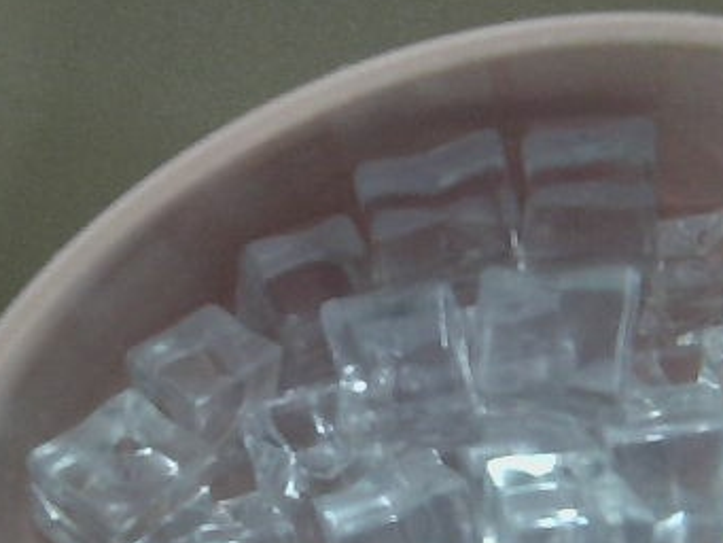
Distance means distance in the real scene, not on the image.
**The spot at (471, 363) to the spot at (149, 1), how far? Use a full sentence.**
The Euclidean distance from the spot at (471, 363) to the spot at (149, 1) measures 4.2 inches.

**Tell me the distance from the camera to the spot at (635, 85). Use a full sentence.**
Relative to the camera, the spot at (635, 85) sits at a depth of 5.5 inches.

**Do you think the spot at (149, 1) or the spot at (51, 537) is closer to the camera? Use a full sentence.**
In the depth comparison of the spot at (149, 1) and the spot at (51, 537), the closer one is the spot at (51, 537).

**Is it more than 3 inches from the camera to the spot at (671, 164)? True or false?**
true

